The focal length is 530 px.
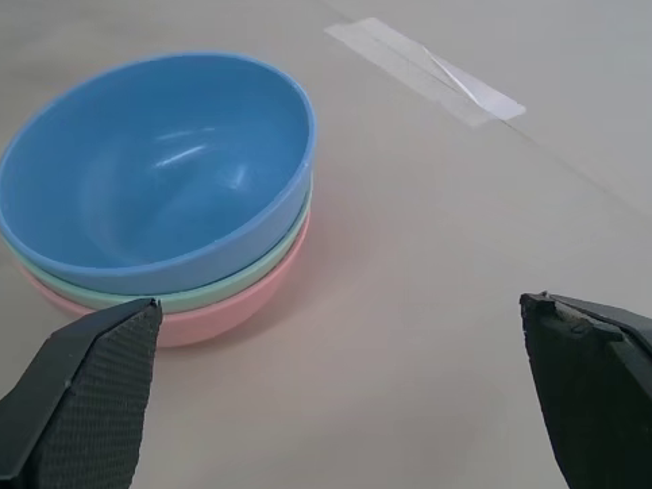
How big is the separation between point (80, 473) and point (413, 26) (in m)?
0.496

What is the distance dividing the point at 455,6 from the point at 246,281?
42.9 centimetres

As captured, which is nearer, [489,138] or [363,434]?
[363,434]

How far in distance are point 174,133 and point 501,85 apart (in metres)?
0.278

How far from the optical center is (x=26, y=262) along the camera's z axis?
19.9 centimetres

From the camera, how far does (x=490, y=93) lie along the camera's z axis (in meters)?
0.430

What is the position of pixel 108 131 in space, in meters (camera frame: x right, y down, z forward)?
(-0.114, -0.059, 0.274)

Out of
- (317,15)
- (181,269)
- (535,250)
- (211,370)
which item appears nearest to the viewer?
(181,269)

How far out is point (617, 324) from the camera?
0.259 ft

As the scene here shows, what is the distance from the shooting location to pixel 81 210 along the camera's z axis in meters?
0.259

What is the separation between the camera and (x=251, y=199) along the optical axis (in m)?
0.286

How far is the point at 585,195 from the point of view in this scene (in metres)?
0.360

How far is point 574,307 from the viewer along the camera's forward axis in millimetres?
91

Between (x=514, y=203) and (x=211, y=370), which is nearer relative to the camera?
(x=211, y=370)

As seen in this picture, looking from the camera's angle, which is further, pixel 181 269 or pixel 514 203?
pixel 514 203

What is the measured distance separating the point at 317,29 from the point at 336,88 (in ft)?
0.304

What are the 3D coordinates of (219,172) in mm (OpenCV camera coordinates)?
(-59, -40, 293)

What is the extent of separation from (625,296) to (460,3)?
0.350 metres

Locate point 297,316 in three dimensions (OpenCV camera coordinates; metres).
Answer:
(-0.015, 0.037, 0.272)

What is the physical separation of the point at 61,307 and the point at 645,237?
0.335 metres

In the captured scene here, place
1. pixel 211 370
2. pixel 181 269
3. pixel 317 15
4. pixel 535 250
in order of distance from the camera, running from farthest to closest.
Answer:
pixel 317 15, pixel 535 250, pixel 211 370, pixel 181 269

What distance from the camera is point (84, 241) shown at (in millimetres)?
251

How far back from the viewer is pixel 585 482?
0.080 m
